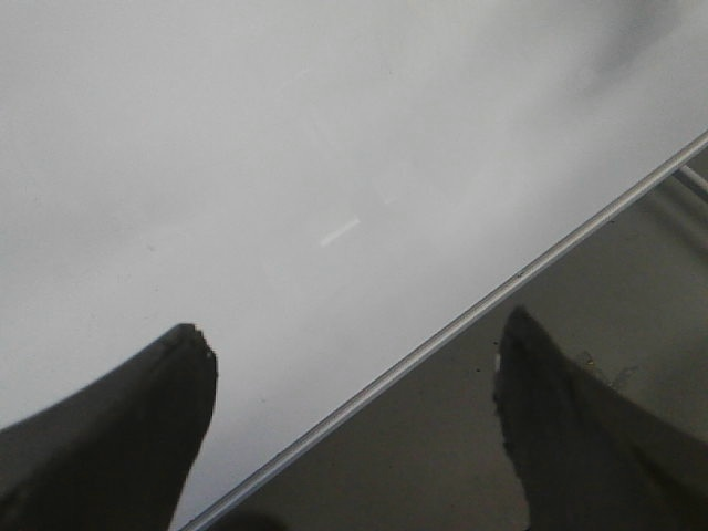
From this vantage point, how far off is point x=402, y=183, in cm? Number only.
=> 39.9
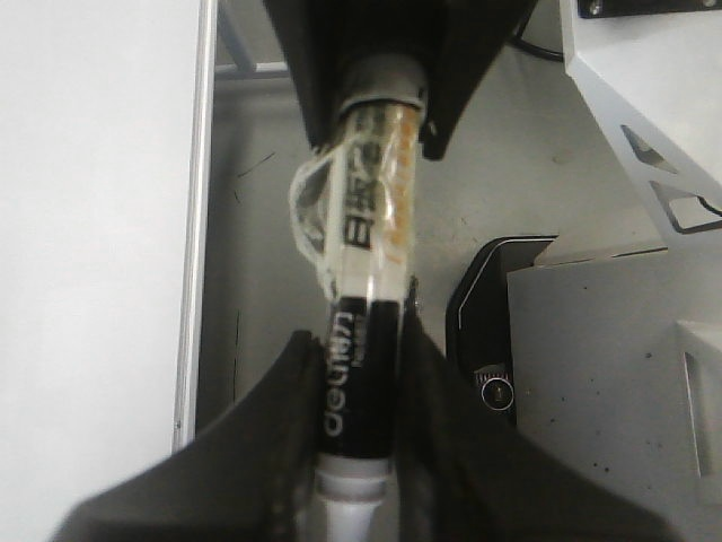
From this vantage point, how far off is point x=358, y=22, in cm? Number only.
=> 10.8
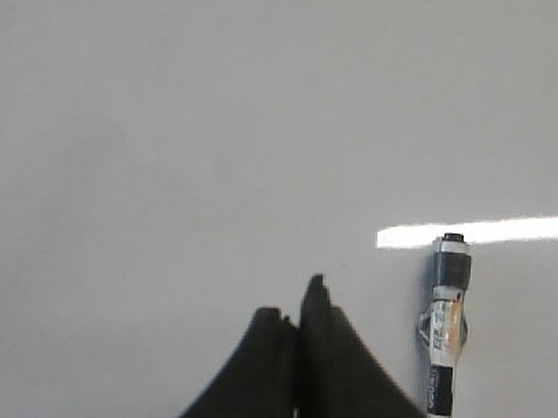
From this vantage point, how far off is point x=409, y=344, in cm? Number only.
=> 42.2
